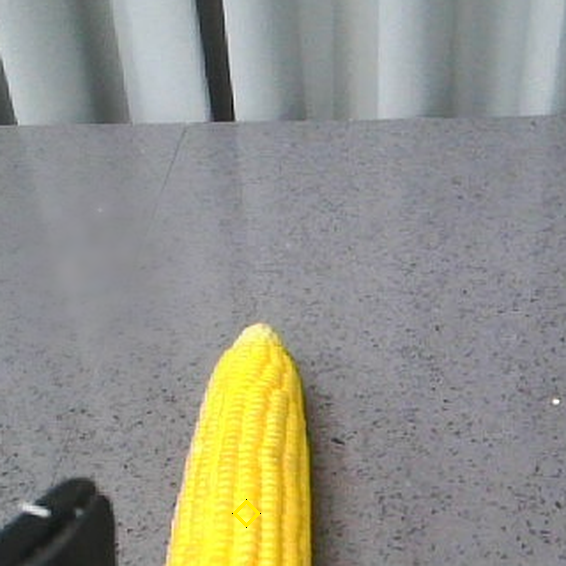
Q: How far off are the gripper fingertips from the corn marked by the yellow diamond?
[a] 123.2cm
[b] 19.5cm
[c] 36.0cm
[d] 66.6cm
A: [b]
